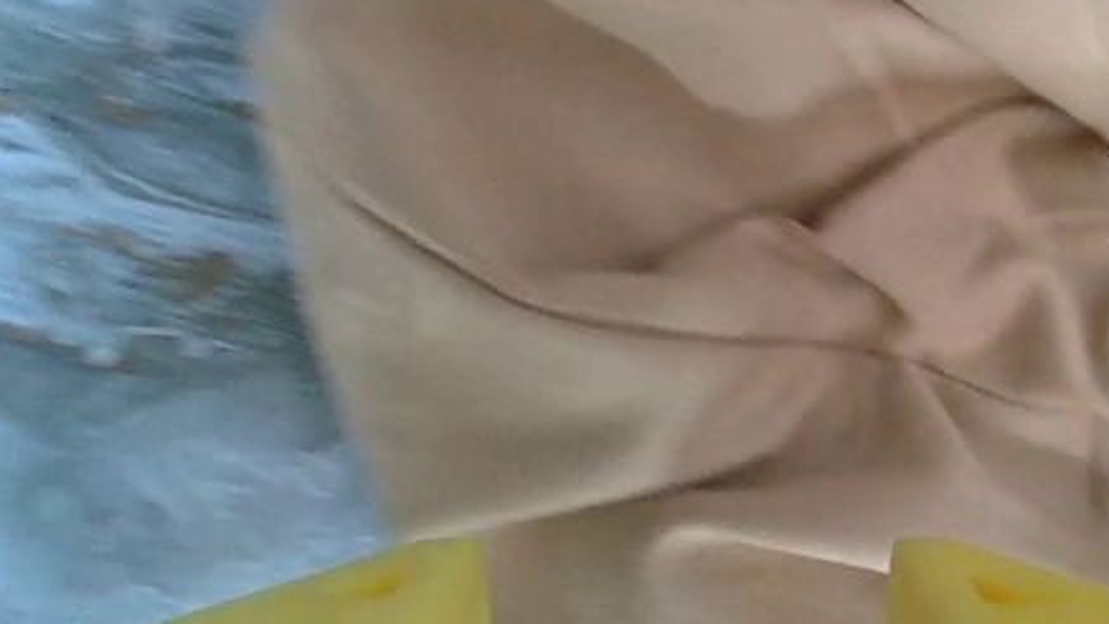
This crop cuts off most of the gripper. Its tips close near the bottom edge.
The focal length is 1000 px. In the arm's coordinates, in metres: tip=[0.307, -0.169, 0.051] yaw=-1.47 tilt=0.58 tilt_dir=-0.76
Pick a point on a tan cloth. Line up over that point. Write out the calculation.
Tan cloth: pixel (894, 110)
Where the gripper would land: (588, 506)
Offset right in the picture: about 0.040 m
Offset up in the picture: about 0.046 m
Picture right, in the arm's axes = (cos(yaw), sin(yaw)) = (cos(-1.47), sin(-1.47)) = (0.101, -0.995)
Picture up, in the arm's axes = (-sin(yaw), cos(yaw)) = (0.995, 0.101)
Move = offset right * picture right + offset up * picture up = 0.040 * (0.101, -0.995) + 0.046 * (0.995, 0.101) = (0.050, -0.035) m
New position = tip + move = (0.307, -0.169) + (0.050, -0.035) = (0.357, -0.204) m
Distance to move = sqrt(0.050^2 + (-0.035)^2) = 0.061 m
Lined up to begin with (within 0.02 m)? 0.061 >= 0.02, so no
